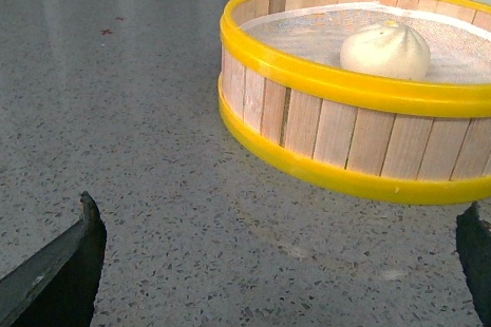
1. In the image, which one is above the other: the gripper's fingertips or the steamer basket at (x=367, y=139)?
the steamer basket at (x=367, y=139)
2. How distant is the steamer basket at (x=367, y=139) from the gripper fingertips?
about 121 mm
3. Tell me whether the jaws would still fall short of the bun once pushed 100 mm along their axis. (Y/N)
Y
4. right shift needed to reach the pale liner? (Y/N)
Y
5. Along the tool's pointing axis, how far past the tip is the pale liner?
about 269 mm
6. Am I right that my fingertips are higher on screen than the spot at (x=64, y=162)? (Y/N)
N
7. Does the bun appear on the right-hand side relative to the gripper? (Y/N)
Y
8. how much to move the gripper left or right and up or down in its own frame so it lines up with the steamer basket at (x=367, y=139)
55 mm right / 35 mm down
